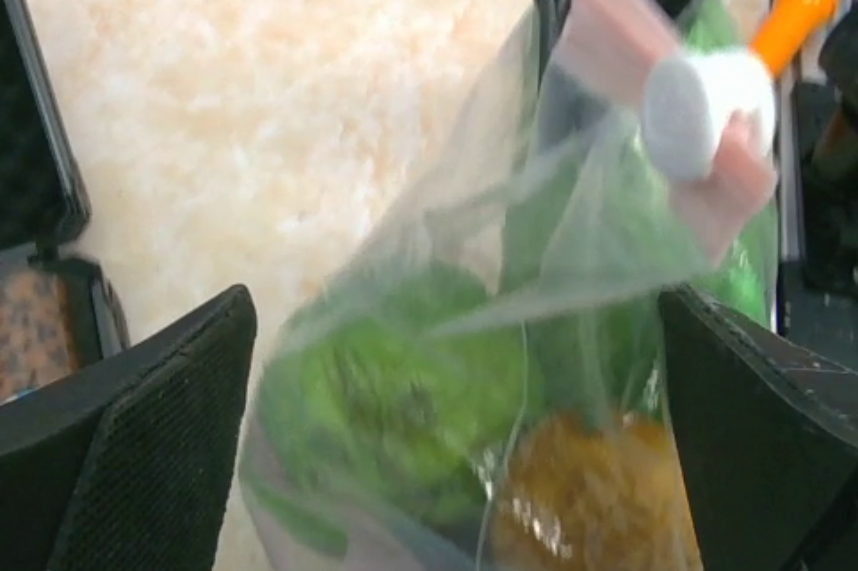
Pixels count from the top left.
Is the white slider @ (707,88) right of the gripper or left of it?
Right
